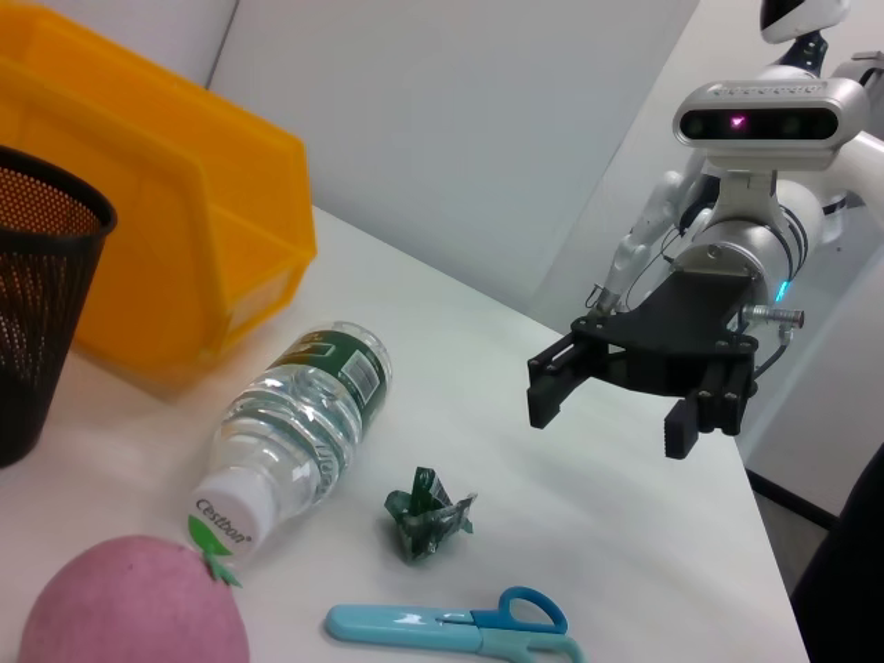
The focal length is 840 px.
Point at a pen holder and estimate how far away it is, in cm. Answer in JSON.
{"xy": [57, 221], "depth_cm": 34.9}
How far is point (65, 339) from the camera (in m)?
0.33
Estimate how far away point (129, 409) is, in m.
0.41
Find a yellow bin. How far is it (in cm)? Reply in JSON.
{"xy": [210, 249], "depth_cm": 39.4}
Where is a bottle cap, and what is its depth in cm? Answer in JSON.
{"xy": [231, 511], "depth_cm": 30.9}
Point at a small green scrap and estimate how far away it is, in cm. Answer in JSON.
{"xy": [424, 514], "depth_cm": 39.8}
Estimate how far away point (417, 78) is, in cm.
82.1
